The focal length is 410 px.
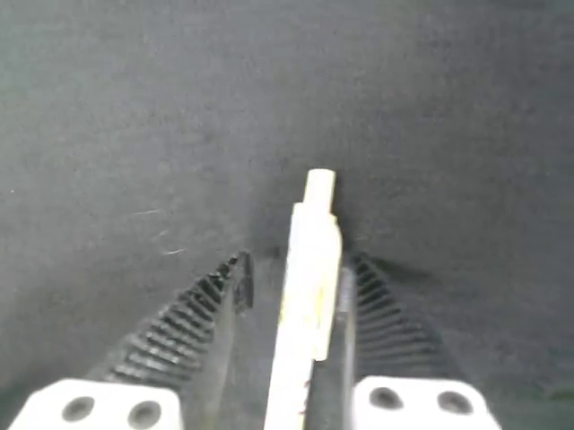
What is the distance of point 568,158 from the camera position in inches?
3.97

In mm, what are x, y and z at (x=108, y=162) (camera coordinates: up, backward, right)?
(17, -138, -59)

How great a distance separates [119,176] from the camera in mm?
138

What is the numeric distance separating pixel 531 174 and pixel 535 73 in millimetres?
25

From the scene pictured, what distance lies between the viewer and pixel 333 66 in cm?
11.1

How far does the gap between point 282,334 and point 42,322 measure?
0.10 metres

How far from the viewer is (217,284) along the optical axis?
0.11 meters

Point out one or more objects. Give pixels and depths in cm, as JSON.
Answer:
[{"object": "pencil", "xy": [309, 287], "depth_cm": 11.9}]

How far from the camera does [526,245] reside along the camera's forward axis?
10.8 cm

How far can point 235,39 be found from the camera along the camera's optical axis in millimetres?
116

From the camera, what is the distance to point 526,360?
4.65 inches

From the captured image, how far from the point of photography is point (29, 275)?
0.525 ft

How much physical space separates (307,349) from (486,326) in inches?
2.07

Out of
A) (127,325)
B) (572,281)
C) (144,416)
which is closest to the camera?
(144,416)

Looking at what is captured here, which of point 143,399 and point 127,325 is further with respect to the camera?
point 127,325

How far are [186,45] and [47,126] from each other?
2.38 inches

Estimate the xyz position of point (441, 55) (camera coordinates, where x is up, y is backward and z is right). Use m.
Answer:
(0.040, -0.103, 0.040)

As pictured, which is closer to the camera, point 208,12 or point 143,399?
point 143,399
